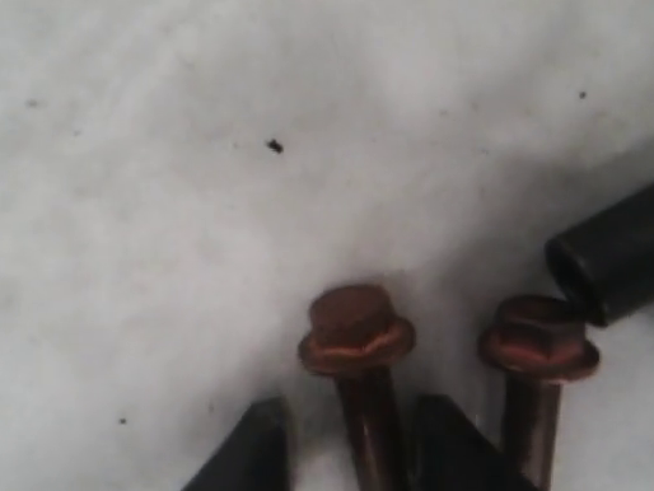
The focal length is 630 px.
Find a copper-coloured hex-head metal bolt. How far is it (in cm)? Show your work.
Pixel: (535, 340)
Edge pixels: (503, 444), (559, 299)
Apparent span = sqrt((559 - 503)**2 + (444 - 299)**2) = 155 px
Physical span ~ 2.8 cm
Distance from the camera = focal length * physical span / apparent span = 630 * 2.8 / 155 = 11.4 cm
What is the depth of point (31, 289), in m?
0.106
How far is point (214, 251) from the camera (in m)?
0.108
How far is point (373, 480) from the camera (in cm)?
10.8
